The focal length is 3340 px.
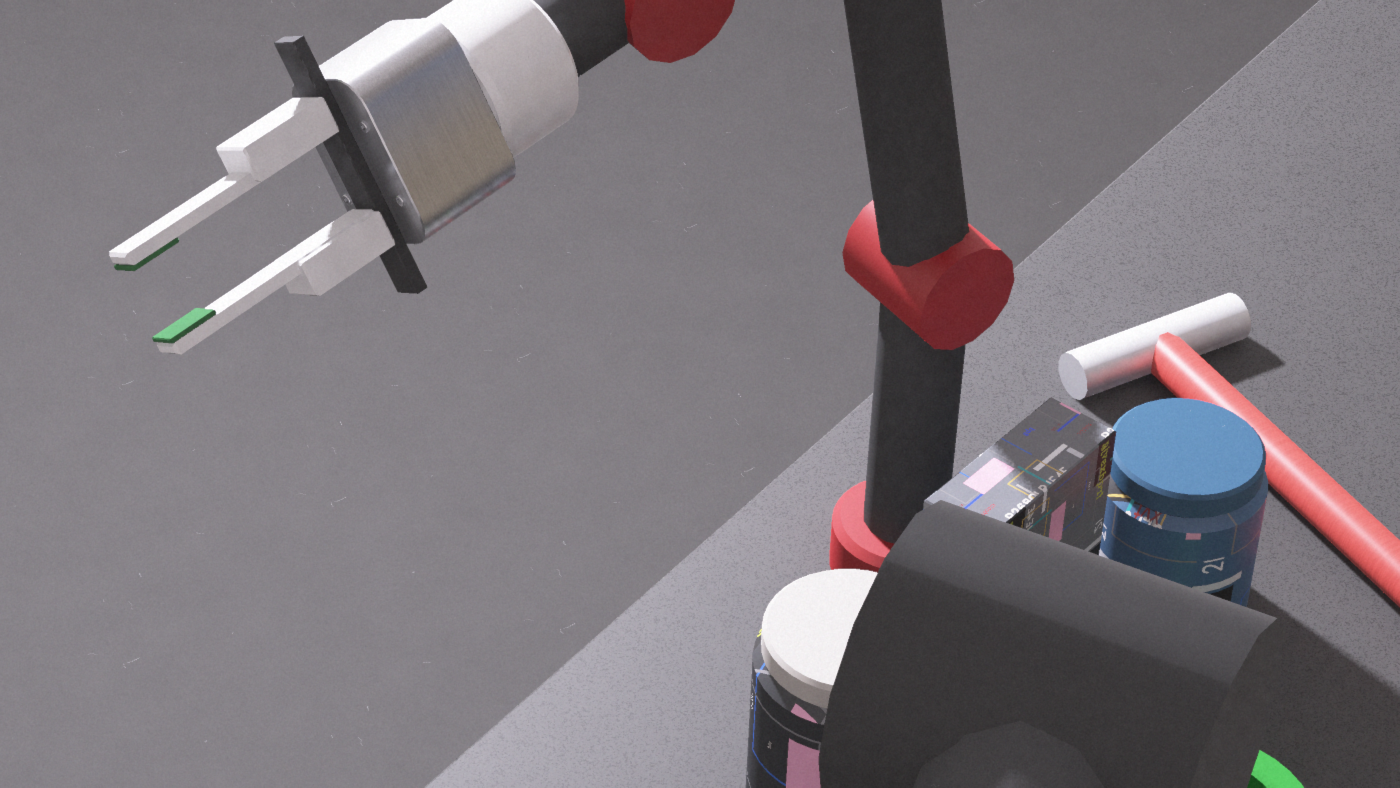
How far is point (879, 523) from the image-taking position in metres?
1.660

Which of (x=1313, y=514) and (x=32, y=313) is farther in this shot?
(x=32, y=313)

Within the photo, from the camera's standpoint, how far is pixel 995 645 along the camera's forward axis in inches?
40.19

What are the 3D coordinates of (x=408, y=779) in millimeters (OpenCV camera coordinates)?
(-230, 304, 2641)

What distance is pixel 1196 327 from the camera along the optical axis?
5.971 ft

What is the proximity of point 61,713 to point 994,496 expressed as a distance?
4.495 feet

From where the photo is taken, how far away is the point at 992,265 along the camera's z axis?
155.4cm

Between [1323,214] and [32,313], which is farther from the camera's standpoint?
[32,313]

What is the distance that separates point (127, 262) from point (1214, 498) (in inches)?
22.30

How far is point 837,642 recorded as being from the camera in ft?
4.876

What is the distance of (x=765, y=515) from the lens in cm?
172.8

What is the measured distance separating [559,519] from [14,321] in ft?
1.868

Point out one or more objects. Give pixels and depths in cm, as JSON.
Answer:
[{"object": "jar", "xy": [1187, 496], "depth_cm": 159.4}]

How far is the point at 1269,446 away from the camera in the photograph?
1745 millimetres

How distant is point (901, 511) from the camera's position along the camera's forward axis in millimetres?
1648

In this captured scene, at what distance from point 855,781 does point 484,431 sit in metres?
1.942

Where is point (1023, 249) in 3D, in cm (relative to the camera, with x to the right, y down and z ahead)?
(30.9, -13.8, 319.8)

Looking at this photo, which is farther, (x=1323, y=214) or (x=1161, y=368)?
(x=1323, y=214)
